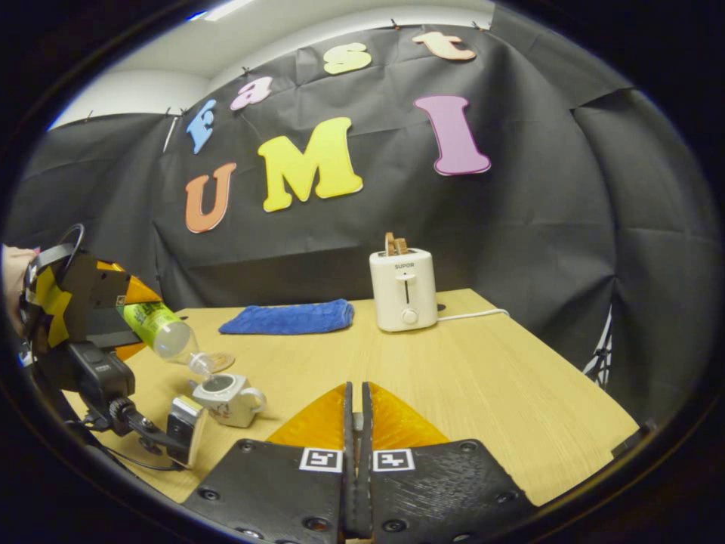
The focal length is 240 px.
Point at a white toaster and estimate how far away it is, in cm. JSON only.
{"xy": [404, 280], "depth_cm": 44.4}
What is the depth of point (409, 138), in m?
0.571
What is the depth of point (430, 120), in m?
0.518
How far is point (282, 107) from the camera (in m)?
0.685
